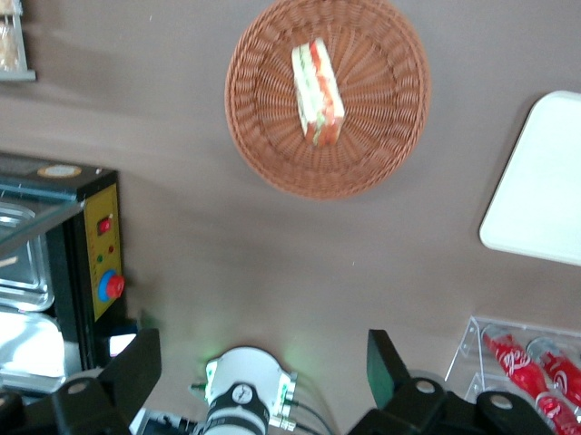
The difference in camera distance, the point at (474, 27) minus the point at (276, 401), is -21 cm.
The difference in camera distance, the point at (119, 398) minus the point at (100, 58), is -44 cm.
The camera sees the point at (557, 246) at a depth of 62 cm.
